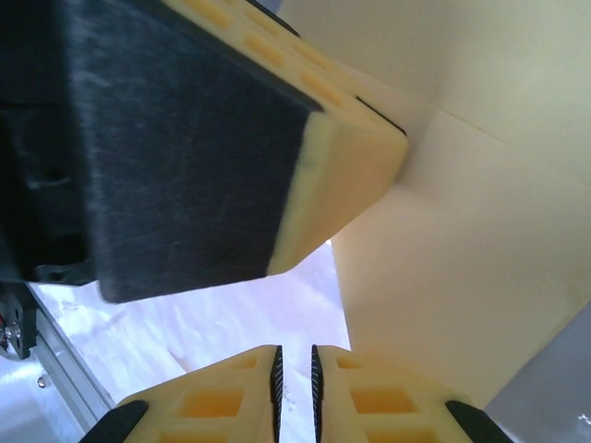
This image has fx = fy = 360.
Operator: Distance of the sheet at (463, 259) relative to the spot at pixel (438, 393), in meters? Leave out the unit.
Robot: 0.033
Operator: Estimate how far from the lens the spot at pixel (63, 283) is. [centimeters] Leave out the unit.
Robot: 7.3
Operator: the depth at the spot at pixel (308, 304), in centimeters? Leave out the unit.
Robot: 11.7
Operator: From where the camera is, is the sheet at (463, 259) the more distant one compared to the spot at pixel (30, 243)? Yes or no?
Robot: Yes
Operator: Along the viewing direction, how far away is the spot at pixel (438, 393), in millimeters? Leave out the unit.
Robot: 65
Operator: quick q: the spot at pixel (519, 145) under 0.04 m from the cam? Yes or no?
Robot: No
